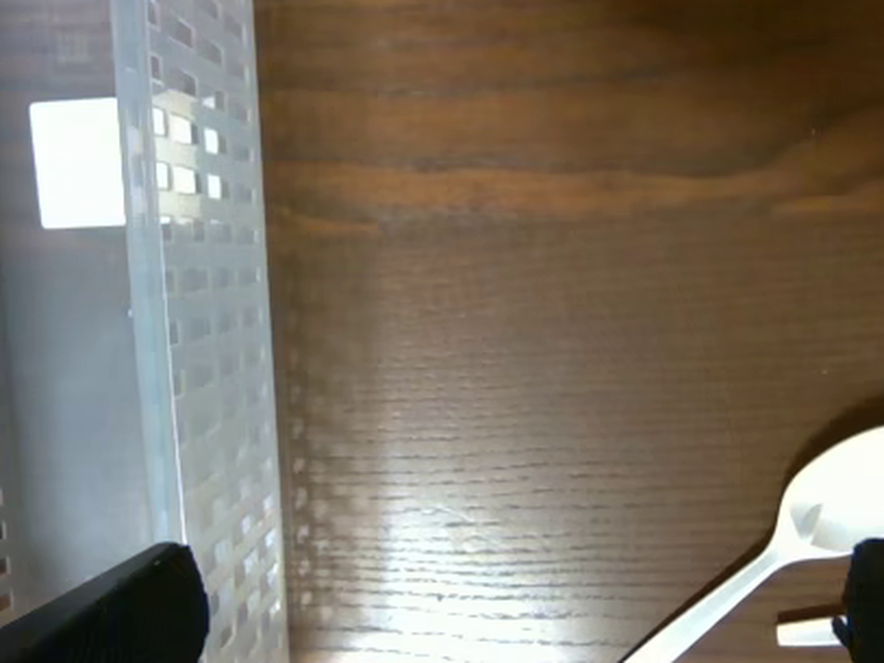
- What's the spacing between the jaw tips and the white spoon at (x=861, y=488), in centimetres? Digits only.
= 19
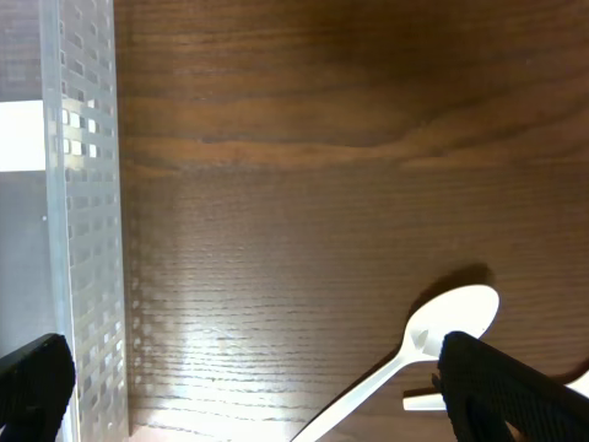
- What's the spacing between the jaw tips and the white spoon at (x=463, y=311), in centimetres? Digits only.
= 20
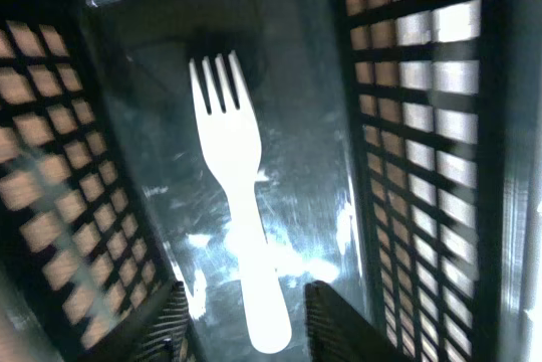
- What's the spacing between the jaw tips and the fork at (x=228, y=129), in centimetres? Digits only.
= 6
